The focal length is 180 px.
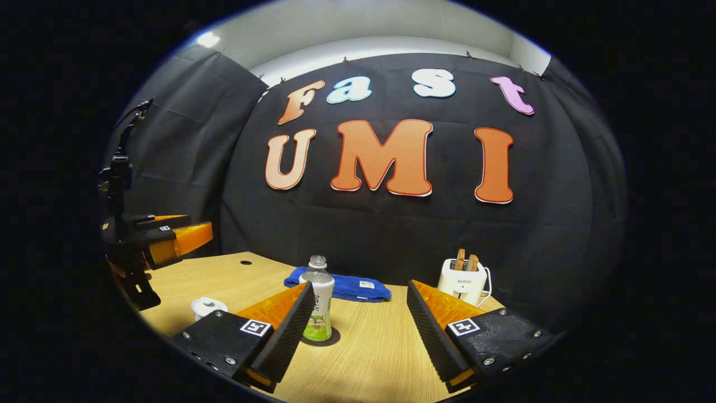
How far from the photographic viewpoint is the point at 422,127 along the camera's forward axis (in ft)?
1.747

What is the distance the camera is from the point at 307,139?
71.2cm

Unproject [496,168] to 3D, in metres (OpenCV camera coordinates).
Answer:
(0.426, -0.136, 0.426)

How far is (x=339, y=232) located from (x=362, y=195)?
165mm

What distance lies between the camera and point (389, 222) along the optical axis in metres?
0.556

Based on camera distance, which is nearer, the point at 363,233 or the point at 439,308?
the point at 439,308

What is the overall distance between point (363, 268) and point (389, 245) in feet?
0.436

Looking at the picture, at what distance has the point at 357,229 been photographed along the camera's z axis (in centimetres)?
59.1

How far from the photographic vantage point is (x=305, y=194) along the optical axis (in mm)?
674

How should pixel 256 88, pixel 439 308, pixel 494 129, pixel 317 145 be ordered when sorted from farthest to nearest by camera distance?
pixel 256 88
pixel 317 145
pixel 494 129
pixel 439 308

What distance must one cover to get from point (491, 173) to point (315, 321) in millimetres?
614

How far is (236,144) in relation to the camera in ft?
3.097

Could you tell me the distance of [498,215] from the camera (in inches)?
16.77

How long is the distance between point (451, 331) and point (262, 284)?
1.936 feet

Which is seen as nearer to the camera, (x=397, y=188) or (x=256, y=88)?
(x=397, y=188)

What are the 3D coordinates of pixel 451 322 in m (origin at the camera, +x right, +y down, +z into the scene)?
(0.051, 0.073, 0.070)

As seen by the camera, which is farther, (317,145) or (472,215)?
(317,145)

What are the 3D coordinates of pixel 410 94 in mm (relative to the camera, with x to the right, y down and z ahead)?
(209, -513, 572)

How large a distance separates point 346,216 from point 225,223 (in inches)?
31.81

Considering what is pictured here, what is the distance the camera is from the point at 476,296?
30.0 cm

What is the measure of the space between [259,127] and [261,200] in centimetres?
58.2

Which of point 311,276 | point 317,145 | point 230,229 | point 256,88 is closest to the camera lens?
point 311,276

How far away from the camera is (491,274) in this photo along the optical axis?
0.427 metres
